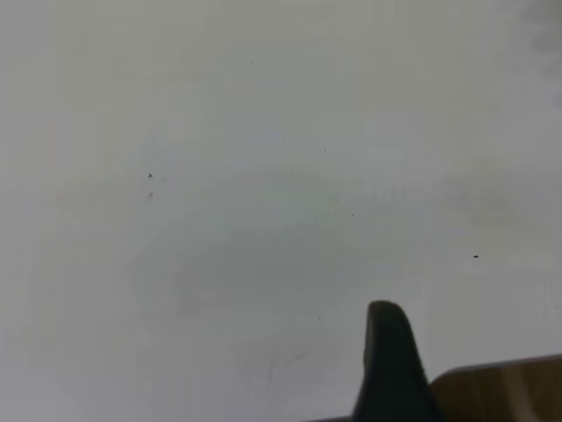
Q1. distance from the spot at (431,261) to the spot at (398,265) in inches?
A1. 1.1

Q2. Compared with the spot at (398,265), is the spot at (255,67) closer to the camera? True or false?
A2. False.

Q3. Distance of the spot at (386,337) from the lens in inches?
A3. 4.1

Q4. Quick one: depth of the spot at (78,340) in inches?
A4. 16.9

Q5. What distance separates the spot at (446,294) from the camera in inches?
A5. 17.4

